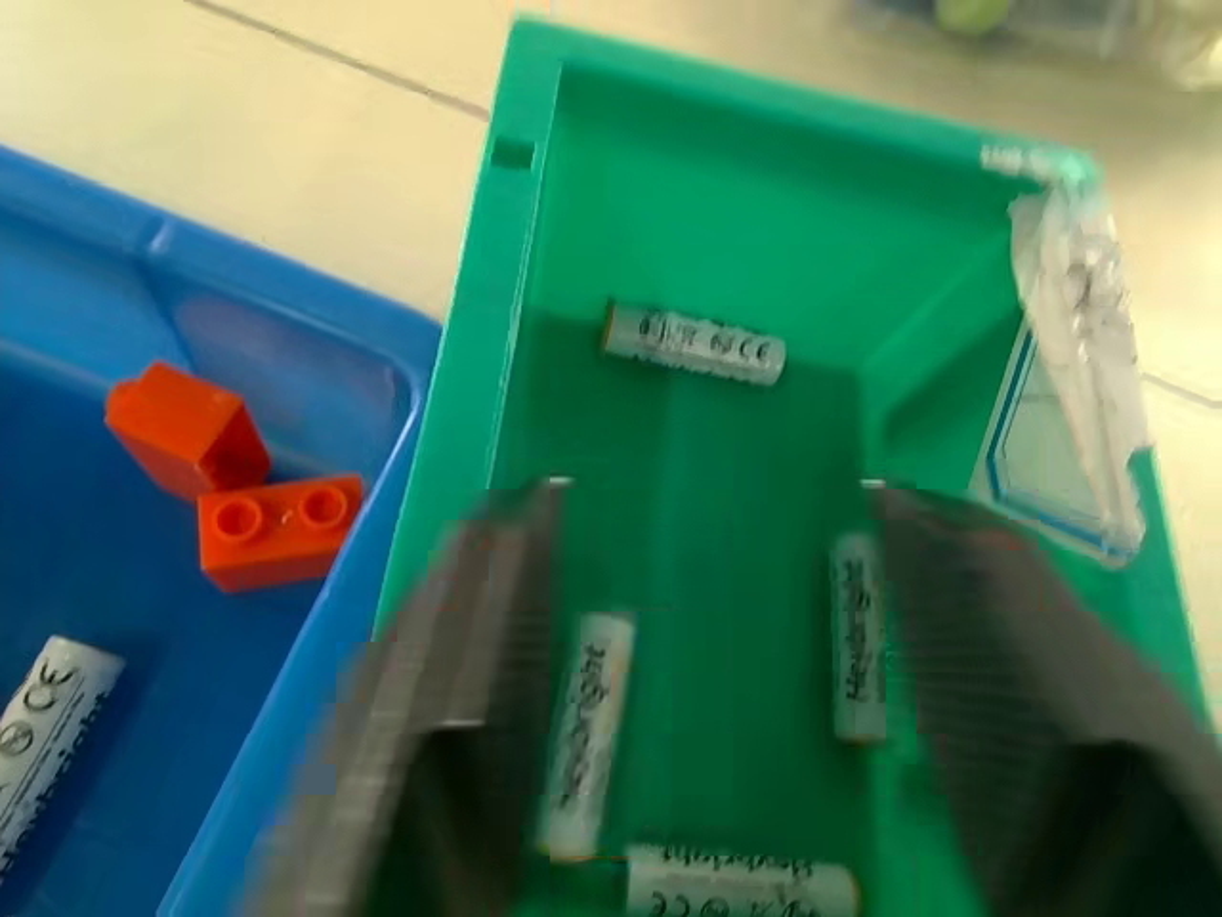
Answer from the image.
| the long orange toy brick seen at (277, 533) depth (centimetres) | 15.5 |
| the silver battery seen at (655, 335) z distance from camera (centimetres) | 20.9 |
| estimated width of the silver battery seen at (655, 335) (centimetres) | 1.4 |
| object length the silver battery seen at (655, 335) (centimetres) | 5.2 |
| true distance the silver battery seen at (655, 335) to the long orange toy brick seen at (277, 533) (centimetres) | 10.9 |
